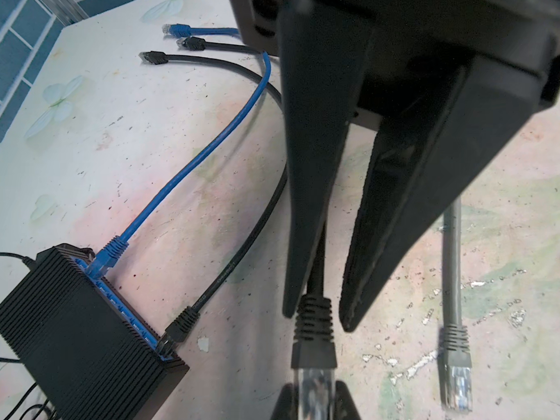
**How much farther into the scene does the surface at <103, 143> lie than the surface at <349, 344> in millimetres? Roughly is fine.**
213 mm

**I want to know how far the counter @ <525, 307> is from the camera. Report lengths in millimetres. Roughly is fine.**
147 mm

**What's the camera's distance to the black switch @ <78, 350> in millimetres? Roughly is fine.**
207 mm

